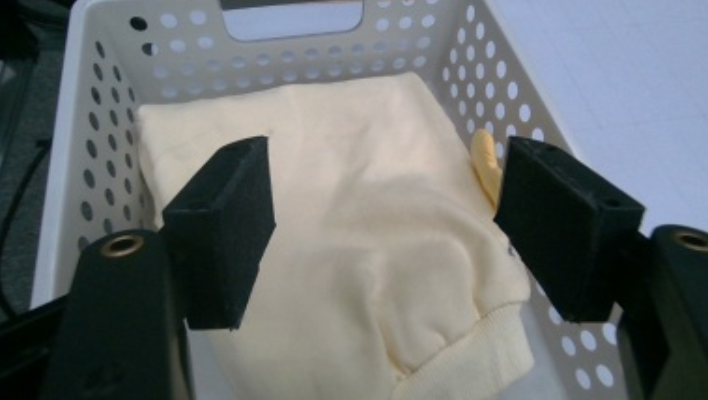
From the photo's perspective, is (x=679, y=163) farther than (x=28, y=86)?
No

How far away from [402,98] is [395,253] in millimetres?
97

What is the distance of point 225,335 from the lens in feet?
0.511

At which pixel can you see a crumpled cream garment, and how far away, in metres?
(363, 221), 0.199 metres

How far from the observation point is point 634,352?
0.232 ft

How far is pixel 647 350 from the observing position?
2.65 inches

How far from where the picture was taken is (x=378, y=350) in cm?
15.1

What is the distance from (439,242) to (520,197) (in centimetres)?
9.0

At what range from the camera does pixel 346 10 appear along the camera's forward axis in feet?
1.056

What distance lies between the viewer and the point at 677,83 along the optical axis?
311 millimetres

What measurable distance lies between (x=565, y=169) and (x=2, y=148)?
126.4cm

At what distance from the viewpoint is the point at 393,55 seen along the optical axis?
0.261 m

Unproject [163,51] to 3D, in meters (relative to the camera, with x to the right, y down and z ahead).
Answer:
(-0.105, -0.082, 0.224)

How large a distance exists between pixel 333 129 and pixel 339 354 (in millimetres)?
123

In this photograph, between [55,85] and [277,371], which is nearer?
[277,371]

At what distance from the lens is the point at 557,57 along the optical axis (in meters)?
0.316

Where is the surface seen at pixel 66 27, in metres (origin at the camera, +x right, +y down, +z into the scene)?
(-0.783, -0.471, 1.113)

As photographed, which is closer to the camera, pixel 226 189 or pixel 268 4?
pixel 226 189
